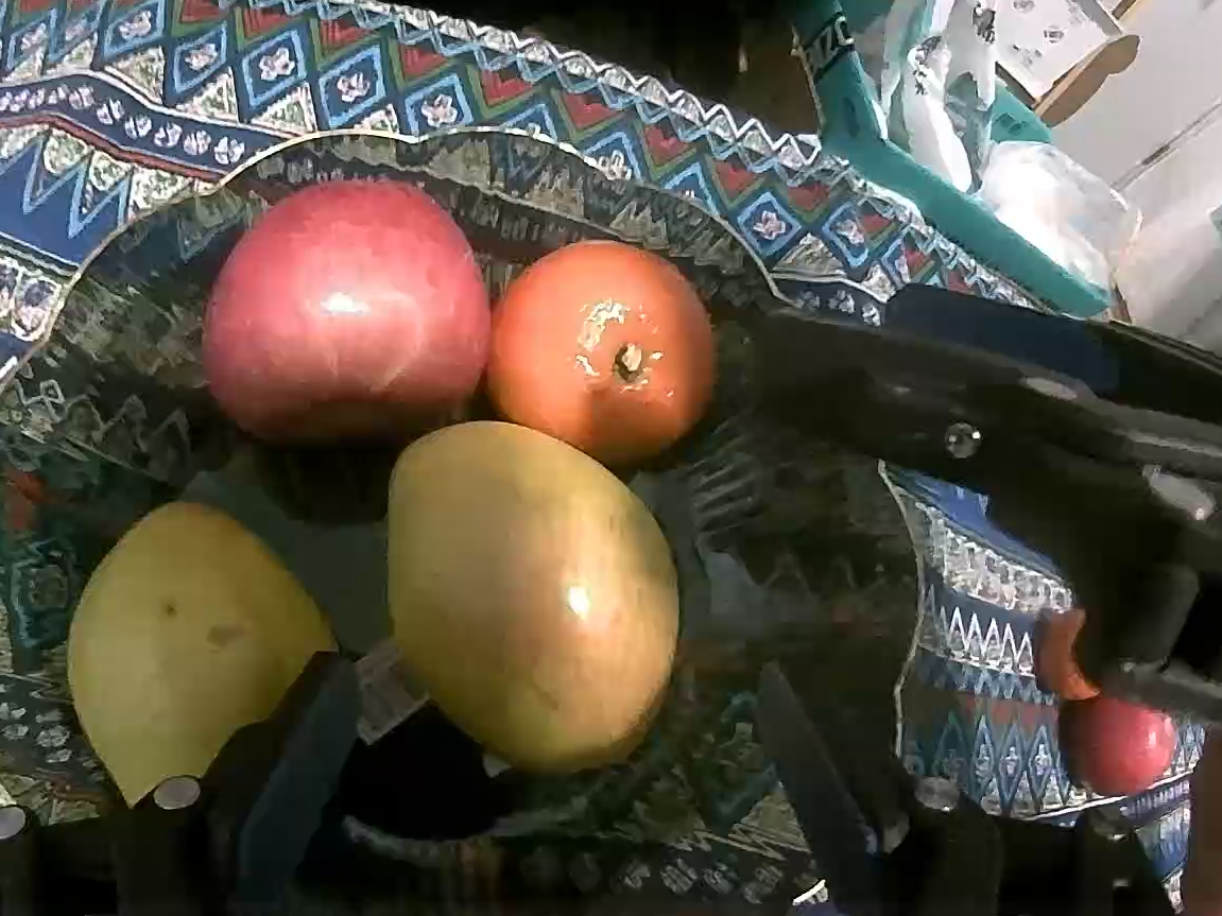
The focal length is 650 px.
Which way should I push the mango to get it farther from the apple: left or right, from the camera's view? right
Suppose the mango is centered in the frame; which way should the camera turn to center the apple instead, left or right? left
